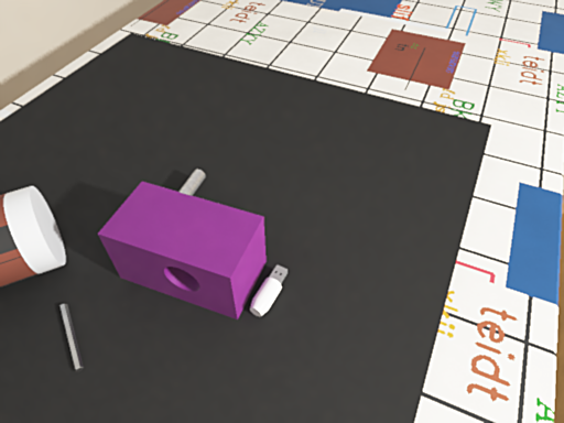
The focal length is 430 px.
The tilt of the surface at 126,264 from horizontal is 90°.
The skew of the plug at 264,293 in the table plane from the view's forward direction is 28°.
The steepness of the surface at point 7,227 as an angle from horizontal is 32°.
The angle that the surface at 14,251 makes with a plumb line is 26°.
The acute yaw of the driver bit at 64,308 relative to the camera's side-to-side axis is 61°.
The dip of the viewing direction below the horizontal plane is 49°.
